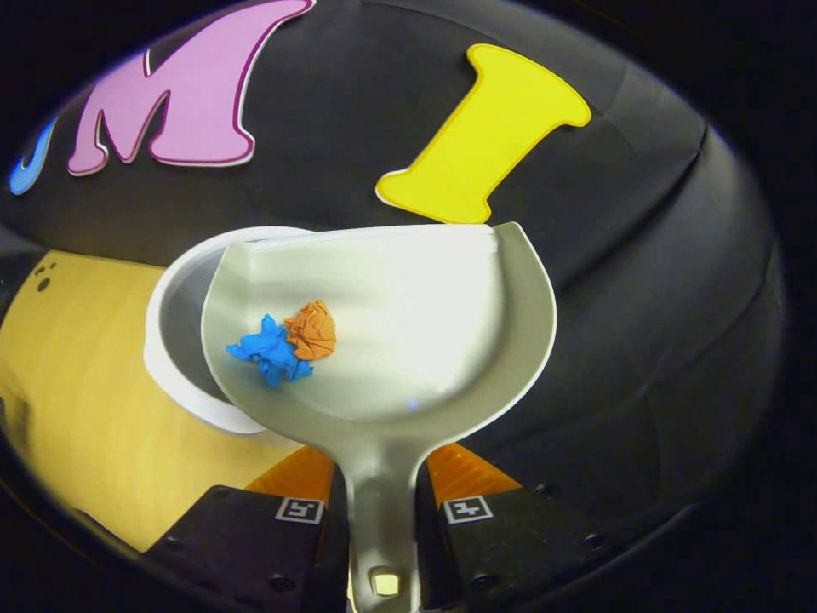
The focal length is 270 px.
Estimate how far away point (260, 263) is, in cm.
18.5
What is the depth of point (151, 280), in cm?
33.3
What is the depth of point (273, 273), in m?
0.181
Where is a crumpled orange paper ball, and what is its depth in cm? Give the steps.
Pixel: (313, 331)
Edge pixels: (289, 343), (334, 322)
Apparent size = √((334 − 289)² + (343 − 322)²) = 50 px
True size ≈ 3.1 cm
Depth = focal length × true size ÷ apparent size = 270 × 3.1 ÷ 50 = 16.7 cm
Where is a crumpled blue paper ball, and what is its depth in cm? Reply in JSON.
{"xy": [265, 351], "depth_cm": 15.1}
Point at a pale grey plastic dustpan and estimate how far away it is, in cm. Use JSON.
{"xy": [429, 340], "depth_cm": 15.5}
